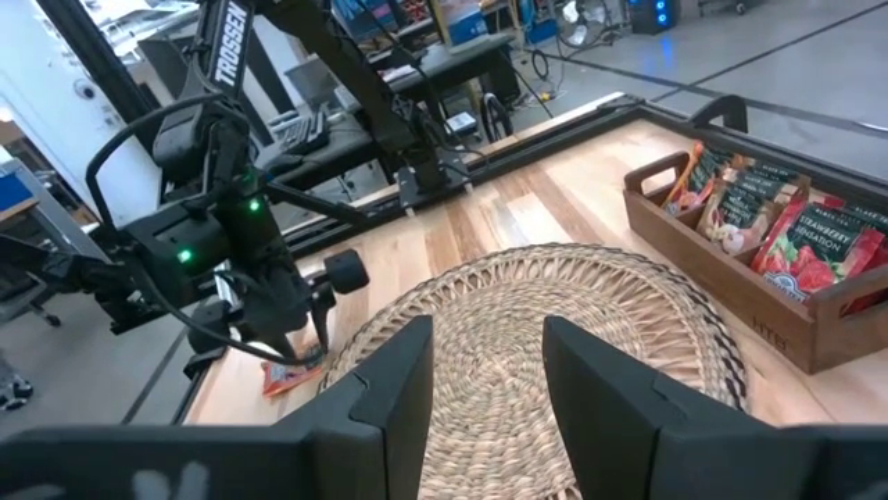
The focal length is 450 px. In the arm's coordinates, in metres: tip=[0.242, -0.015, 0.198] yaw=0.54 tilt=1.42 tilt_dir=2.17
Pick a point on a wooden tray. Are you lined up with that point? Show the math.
Wooden tray: at (822, 339)
Spot straight below the gripper: below the picture
Gap right in the picture ≈ 0.177 m
Gap up in the picture ≈ 0.134 m
Picture right, in the arm's axes = (cos(yaw), sin(yaw)) = (cos(0.54), sin(0.54)) = (0.858, 0.514)
Picture up, in the arm's axes = (-sin(yaw), cos(yaw)) = (-0.514, 0.858)
Move = gap right × picture right + gap up × picture up = 0.177 × (0.858, 0.514) + 0.134 × (-0.514, 0.858) = (0.083, 0.206) m
New position = tip + move = (0.242, -0.015) + (0.083, 0.206) = (0.325, 0.191) m
Length of the move = √(0.083² + 0.206²) = 0.222 m
Lined up (within 0.02 m)? 0.222 ≥ 0.02, so no
